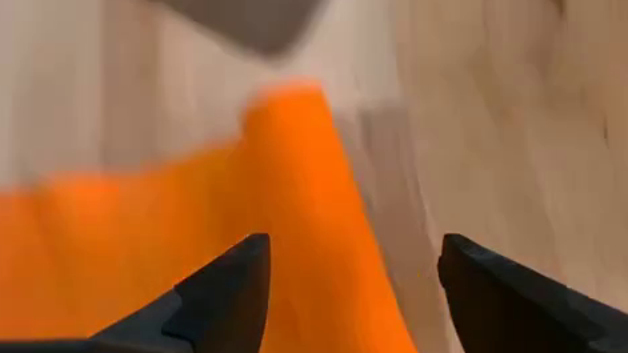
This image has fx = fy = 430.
Now determine: the spot at pixel column 59, row 65 or the spot at pixel column 519, row 216, which is farther from the camera?
=> The spot at pixel column 59, row 65.
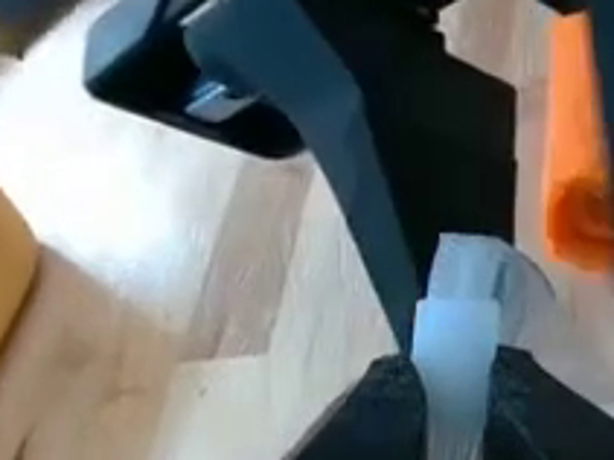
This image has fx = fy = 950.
Now determine: the spot at pixel column 103, row 263 or the spot at pixel column 344, row 362, which is farther from the camera?
=> The spot at pixel column 103, row 263.
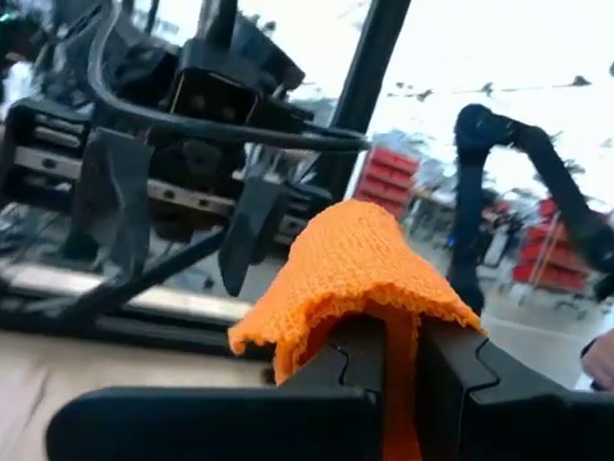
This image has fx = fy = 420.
Now determine: the spot at pixel column 117, row 229 or the spot at pixel column 380, row 343, which is farther from the camera?
=> The spot at pixel column 117, row 229.
